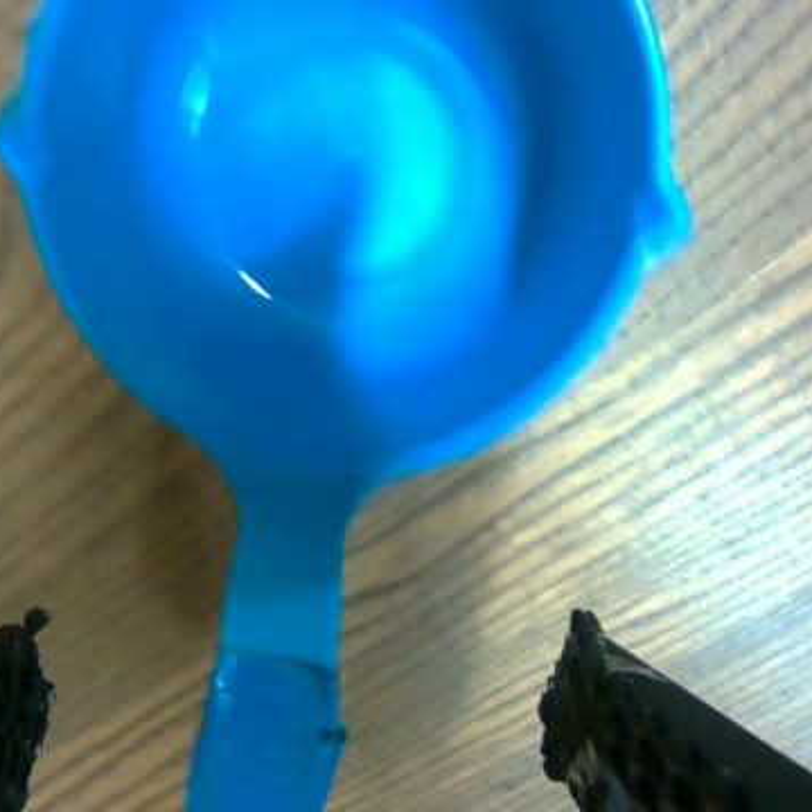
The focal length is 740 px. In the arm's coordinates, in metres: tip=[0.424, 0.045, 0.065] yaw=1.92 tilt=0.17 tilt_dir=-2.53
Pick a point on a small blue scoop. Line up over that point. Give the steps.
Small blue scoop: at (357, 201)
Where the gripper would land: (322, 466)
Gap right in the image ~ 0.006 m
Gap up in the image ~ 0.057 m
Image right, in the arm's axes = (cos(yaw), sin(yaw)) = (cos(1.92), sin(1.92)) = (-0.342, 0.940)
Image up, in the arm's axes = (-sin(yaw), cos(yaw)) = (-0.940, -0.342)
Move = gap right * image right + gap up * image up = 0.006 * (-0.342, 0.940) + 0.057 * (-0.940, -0.342) = (-0.056, -0.014) m
New position = tip + move = (0.424, 0.045) + (-0.056, -0.014) = (0.368, 0.031) m
Length of the move = sqrt((-0.056)**2 + (-0.014)**2) = 0.058 m
Lined up to begin with (within 0.02 m)? 0.058 >= 0.02, so no
